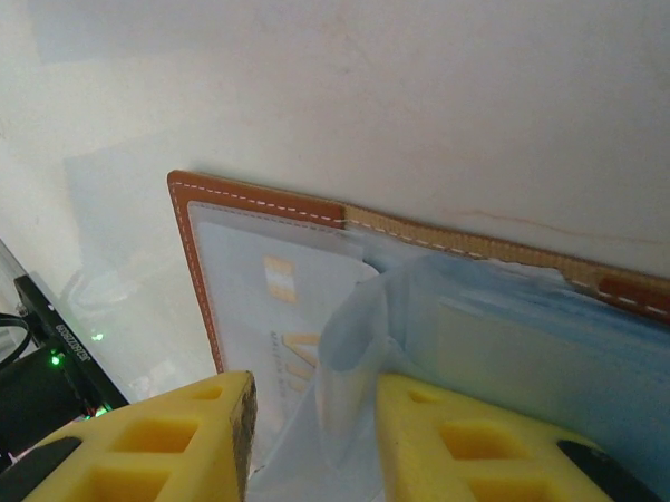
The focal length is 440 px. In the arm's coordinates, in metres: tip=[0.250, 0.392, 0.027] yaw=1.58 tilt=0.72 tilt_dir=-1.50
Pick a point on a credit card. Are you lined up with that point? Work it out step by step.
Credit card: at (280, 290)
Going straight down, the gripper lands at: (324, 384)
Gap right in the picture ≈ -0.023 m
Gap up in the picture ≈ 0.008 m
Picture right, in the arm's axes = (cos(yaw), sin(yaw)) = (cos(1.58), sin(1.58)) = (-0.009, 1.000)
Picture up, in the arm's axes = (-sin(yaw), cos(yaw)) = (-1.000, -0.009)
Move = gap right × picture right + gap up × picture up = -0.023 × (-0.009, 1.000) + 0.008 × (-1.000, -0.009) = (-0.008, -0.023) m
Goal = tip + move = (0.250, 0.392) + (-0.008, -0.023) = (0.242, 0.369) m
Distance to move = √((-0.008)² + (-0.023)²) = 0.024 m
Lined up (within 0.02 m)? 0.024 ≥ 0.02, so no
